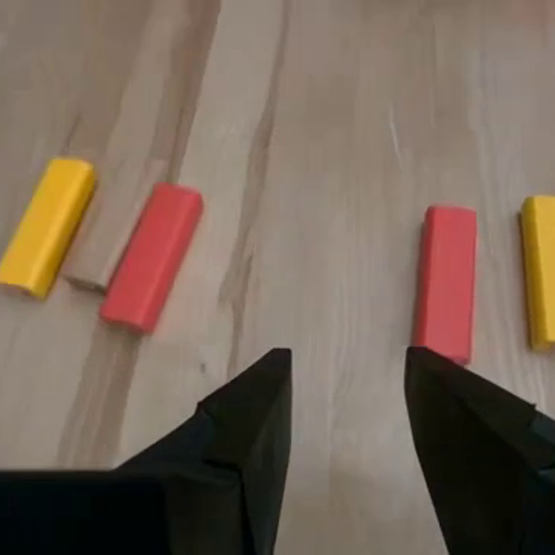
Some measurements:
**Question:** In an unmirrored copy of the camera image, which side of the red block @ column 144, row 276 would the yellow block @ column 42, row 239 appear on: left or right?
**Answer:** Left

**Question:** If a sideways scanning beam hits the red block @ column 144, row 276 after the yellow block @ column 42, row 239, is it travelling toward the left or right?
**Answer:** Right

